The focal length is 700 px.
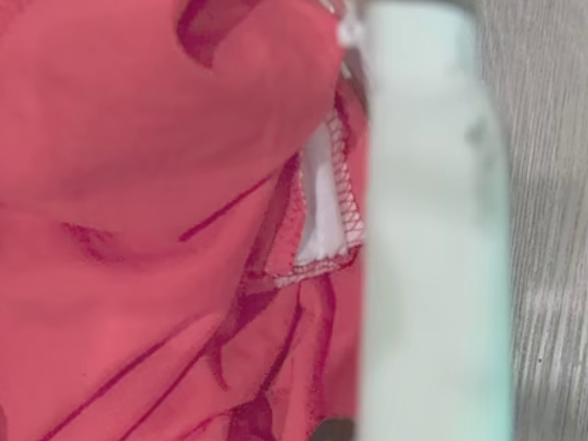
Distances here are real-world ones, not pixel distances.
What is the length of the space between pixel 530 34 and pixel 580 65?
0.03 m

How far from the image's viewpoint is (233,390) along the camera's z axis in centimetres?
15.9

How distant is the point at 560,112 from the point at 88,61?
29.1 centimetres

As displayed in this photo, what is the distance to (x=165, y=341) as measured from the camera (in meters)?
0.14

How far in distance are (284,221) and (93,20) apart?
57 mm

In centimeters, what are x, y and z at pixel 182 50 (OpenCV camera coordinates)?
(-1.8, -2.7, 12.0)

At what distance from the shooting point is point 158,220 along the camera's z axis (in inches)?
5.16

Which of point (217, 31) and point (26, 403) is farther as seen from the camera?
point (26, 403)

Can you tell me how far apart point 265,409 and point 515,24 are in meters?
0.27

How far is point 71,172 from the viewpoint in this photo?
0.12 m

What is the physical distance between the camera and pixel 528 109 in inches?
13.94

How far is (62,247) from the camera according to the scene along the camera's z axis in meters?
0.14

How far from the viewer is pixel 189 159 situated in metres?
0.12

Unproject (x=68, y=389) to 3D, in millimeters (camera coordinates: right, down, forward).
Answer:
(-46, 34, 142)

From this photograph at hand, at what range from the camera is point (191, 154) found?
0.407 feet

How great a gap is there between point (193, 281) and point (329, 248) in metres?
0.03

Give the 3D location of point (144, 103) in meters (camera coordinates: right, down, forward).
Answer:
(-0.023, -0.018, 0.116)

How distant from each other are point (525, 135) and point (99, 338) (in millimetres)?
273

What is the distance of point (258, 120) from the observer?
0.13 m
